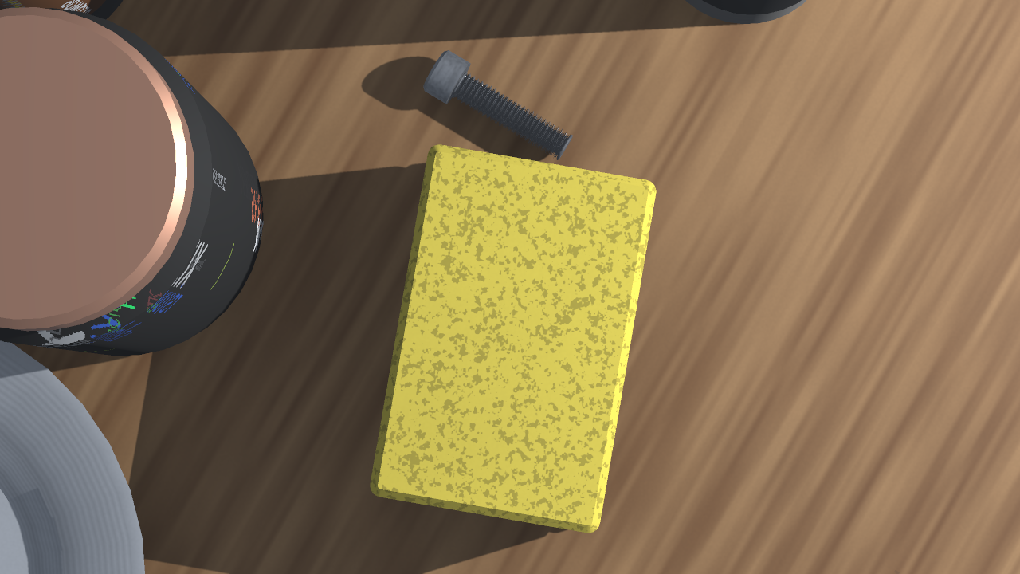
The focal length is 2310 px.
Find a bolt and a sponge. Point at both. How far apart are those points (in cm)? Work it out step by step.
Bolt: at (489, 103), depth ≈ 60.1 cm
Sponge: at (513, 339), depth ≈ 56.6 cm
Difference across the image ≈ 6.1 cm
Depth difference = 60.1 − 56.6 = 3.5 cm
Straight-line distance = √(difference across the image² + depth difference²) = √(6.1² + 3.5²) = 7.0 cm
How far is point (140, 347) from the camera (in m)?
0.566
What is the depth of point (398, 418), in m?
0.565
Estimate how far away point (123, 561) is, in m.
0.588
